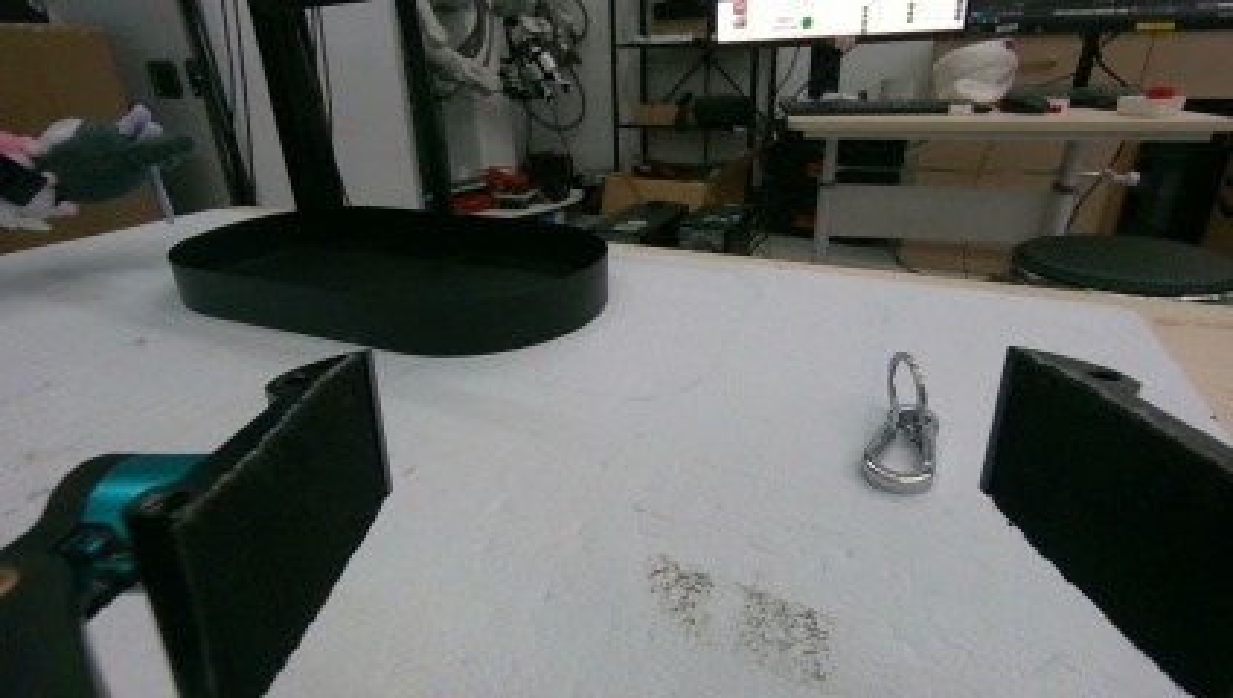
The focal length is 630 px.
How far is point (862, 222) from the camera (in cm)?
168.0
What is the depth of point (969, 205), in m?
1.577
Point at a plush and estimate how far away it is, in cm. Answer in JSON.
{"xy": [97, 158], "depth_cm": 42.5}
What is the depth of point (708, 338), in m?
0.330
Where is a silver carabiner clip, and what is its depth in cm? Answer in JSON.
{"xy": [908, 417], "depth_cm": 24.1}
